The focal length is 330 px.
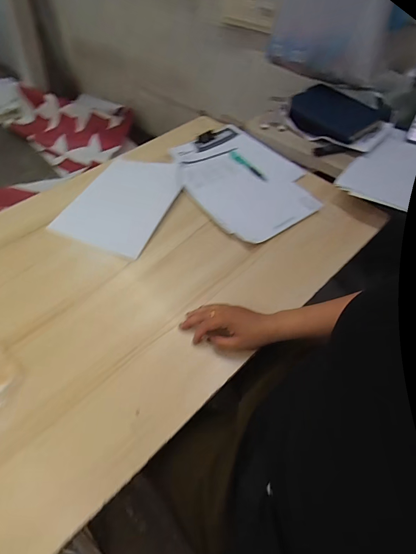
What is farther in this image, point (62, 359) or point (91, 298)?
point (91, 298)

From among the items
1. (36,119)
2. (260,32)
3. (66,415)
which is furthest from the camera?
(36,119)

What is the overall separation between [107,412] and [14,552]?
175 millimetres

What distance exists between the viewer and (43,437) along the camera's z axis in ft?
1.495

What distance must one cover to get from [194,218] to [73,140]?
2253 millimetres

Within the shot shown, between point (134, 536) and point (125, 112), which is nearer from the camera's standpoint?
point (134, 536)

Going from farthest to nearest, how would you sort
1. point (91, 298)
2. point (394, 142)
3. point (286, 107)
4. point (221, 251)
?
1. point (286, 107)
2. point (394, 142)
3. point (221, 251)
4. point (91, 298)

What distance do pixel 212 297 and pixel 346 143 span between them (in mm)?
509

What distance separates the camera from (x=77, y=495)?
0.421 meters

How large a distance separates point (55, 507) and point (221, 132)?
34.06 inches

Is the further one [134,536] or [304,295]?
[134,536]

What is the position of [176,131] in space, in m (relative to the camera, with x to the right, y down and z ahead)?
(-0.086, -0.398, 0.910)

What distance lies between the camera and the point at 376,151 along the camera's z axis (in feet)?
2.482

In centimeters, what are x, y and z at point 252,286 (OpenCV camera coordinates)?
(8.4, 1.7, 62.7)

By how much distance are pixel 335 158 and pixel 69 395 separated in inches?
29.16

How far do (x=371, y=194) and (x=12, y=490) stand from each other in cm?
76.5

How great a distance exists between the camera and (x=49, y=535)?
39.5 centimetres

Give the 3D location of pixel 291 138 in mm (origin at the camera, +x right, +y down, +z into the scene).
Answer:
(211, -349, 839)

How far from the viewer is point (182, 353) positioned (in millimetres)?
543

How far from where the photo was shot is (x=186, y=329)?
1.839 ft

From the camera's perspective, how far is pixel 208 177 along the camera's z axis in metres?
0.789

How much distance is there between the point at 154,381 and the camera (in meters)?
0.516

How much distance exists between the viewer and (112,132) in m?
2.206
